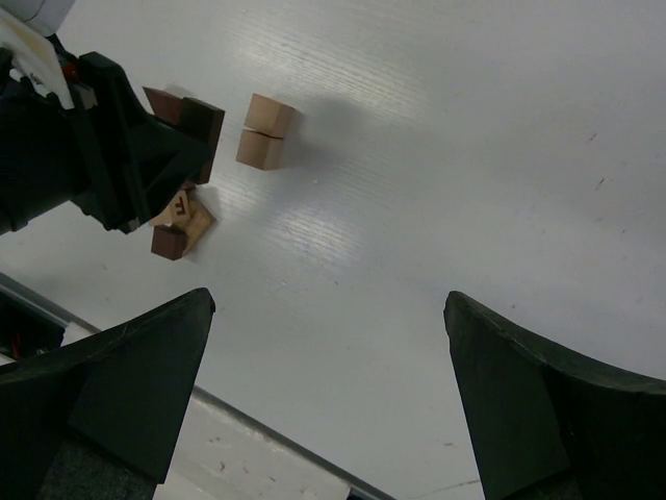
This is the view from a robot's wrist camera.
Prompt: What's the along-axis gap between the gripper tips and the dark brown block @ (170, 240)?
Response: 0.193 m

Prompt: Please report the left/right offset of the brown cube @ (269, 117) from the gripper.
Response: 0.061 m left

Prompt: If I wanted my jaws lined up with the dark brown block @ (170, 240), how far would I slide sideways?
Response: 0.173 m left

